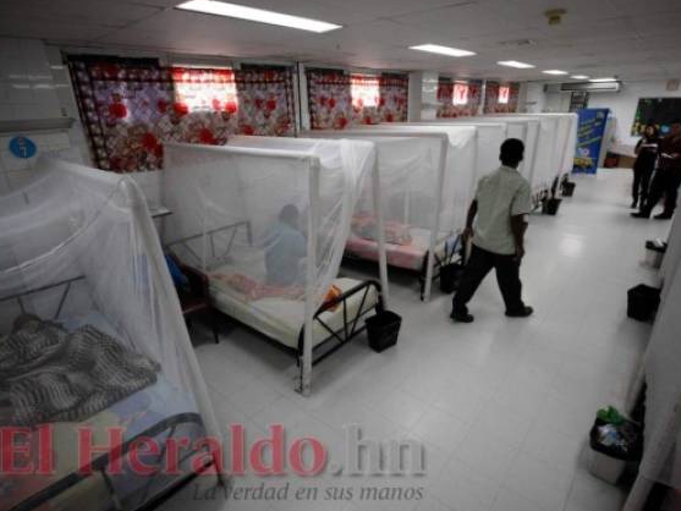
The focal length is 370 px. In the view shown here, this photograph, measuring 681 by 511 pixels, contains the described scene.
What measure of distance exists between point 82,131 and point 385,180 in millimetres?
2951

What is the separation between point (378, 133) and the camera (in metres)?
4.18

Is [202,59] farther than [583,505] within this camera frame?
Yes

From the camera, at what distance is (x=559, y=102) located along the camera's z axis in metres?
12.0

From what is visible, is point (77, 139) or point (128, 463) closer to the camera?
point (128, 463)

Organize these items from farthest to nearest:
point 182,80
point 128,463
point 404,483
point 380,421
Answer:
point 182,80
point 380,421
point 404,483
point 128,463

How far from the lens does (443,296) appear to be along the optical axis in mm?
4020

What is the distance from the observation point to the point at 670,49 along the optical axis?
4.43 meters

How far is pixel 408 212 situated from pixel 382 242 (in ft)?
4.48

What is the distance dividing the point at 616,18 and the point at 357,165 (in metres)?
2.25

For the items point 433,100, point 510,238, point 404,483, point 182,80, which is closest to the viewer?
point 404,483

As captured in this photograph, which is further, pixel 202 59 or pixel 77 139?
pixel 202 59

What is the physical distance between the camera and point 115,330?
8.38 feet

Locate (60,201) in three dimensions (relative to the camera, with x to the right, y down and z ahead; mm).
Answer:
(-1684, -327, 2223)

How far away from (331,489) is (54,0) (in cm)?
296

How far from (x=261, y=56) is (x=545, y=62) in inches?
172

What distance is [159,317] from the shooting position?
1864 millimetres

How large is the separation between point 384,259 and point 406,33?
1990 millimetres

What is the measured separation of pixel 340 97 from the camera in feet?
19.0

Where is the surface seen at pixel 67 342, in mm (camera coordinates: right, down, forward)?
(-1686, 540, 2283)

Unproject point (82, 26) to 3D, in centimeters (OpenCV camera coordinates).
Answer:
(-174, -155, 250)

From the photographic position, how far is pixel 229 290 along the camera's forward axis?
3.18m

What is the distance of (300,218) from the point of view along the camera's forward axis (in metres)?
2.79
